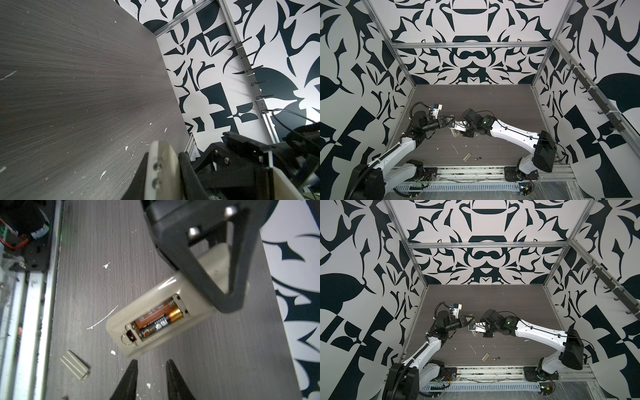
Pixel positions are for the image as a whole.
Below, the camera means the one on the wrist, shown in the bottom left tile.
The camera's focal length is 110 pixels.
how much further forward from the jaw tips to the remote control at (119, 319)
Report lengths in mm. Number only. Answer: 26
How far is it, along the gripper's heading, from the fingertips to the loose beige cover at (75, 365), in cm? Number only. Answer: 8.4
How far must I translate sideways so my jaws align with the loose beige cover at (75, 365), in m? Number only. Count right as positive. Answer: -0.150
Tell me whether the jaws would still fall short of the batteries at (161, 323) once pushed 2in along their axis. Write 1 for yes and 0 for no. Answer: 0
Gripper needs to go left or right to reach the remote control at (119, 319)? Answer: left
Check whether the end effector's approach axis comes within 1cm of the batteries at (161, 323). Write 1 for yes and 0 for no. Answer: 0
